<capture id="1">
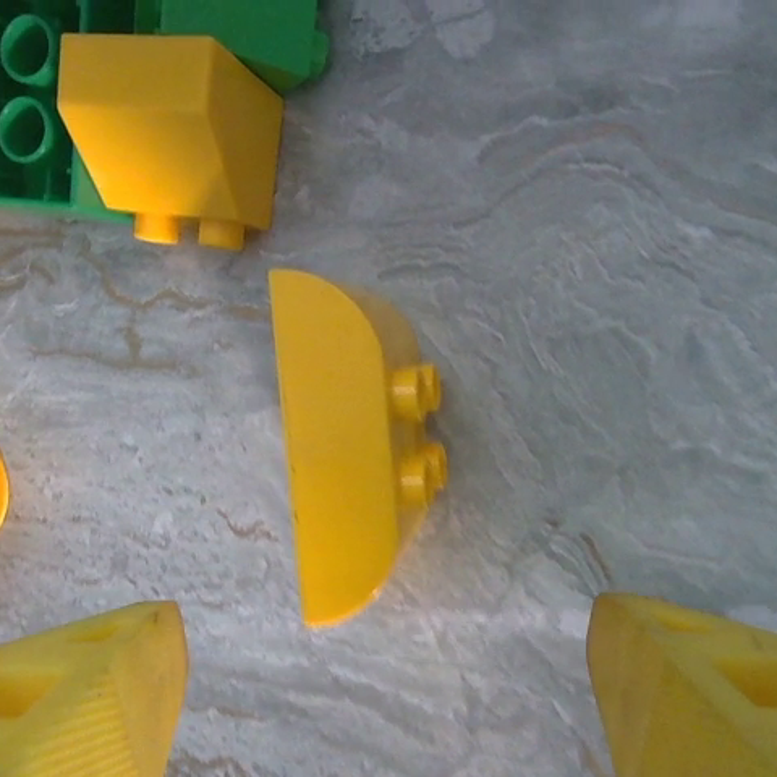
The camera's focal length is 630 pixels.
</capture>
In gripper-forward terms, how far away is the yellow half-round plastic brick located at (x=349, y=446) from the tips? Approx. 0.025 m
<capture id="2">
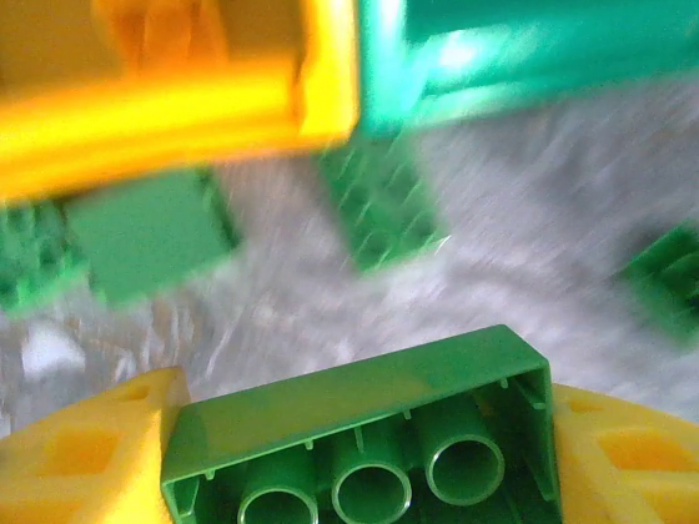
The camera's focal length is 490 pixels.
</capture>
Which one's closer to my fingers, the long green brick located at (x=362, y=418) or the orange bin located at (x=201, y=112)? The long green brick
